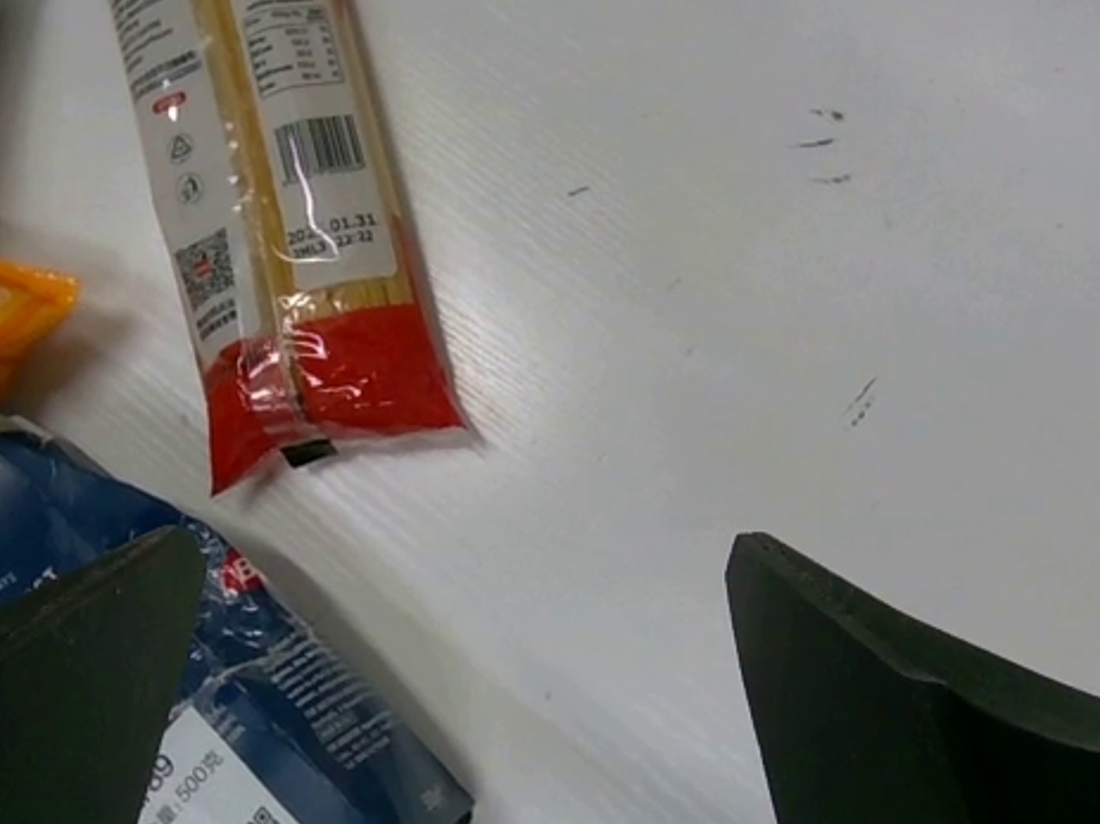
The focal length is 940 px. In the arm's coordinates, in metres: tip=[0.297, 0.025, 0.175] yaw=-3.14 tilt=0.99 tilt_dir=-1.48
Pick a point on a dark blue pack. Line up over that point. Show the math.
Dark blue pack: pixel (298, 813)
Spot straight below the gripper: (546, 547)
Error right in the picture ≈ -0.060 m
Error up in the picture ≈ -0.069 m
Picture right, in the arm's axes = (cos(yaw), sin(yaw)) = (cos(-3.14), sin(-3.14)) = (-1.000, -0.002)
Picture up, in the arm's axes = (-sin(yaw), cos(yaw)) = (0.002, -1.000)
Move = error right × picture right + error up × picture up = -0.060 × (-1.000, -0.002) + (-0.069) × (0.002, -1.000) = (0.060, 0.069) m
Goal = tip + move = (0.297, 0.025) + (0.060, 0.069) = (0.357, 0.094) m
Length of the move = √(0.060² + 0.069²) = 0.091 m
Lined up before moving (within 0.02 m)? 0.091 ≥ 0.02, so no
